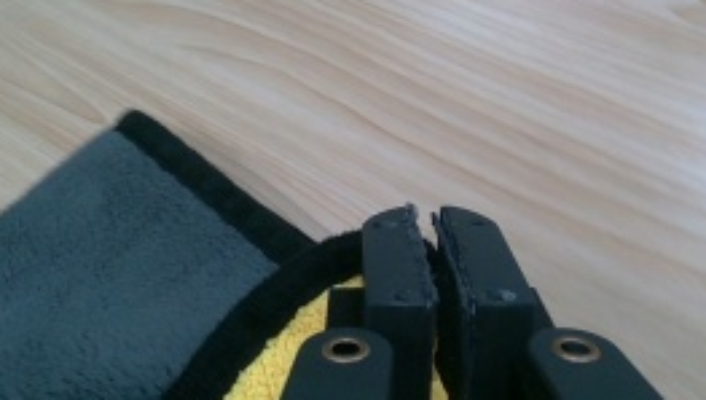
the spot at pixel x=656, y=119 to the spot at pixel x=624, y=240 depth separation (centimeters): 2.6
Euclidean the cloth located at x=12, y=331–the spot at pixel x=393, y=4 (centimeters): 18.4
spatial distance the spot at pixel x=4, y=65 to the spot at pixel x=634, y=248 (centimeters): 26.0
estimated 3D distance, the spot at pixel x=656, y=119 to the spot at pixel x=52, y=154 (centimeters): 21.4
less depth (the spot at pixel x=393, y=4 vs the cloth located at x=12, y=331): cloth located at x=12, y=331
